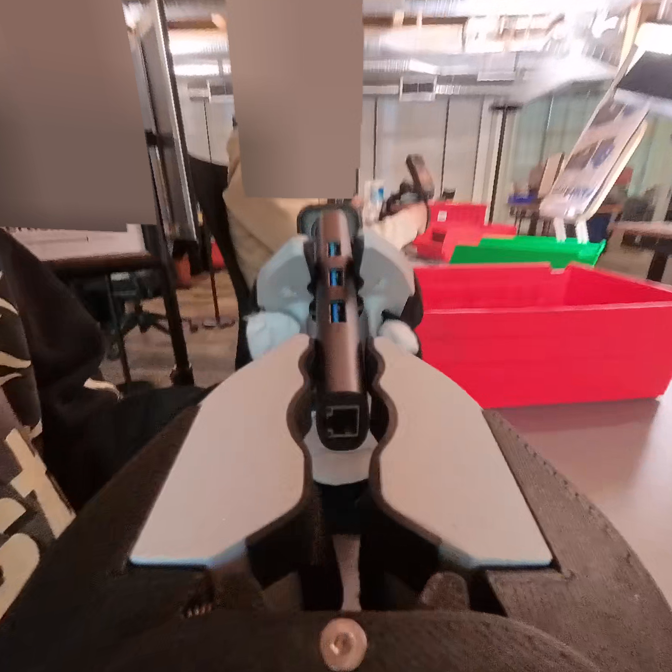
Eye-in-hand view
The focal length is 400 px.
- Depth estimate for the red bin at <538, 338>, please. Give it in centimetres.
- 35.1 centimetres
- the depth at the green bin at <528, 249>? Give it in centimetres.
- 82.6 centimetres
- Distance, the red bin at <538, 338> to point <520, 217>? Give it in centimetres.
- 497.3 centimetres
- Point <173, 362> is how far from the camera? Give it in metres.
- 2.350 metres
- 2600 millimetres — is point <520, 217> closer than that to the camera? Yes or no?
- No
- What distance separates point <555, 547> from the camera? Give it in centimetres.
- 6.2 centimetres
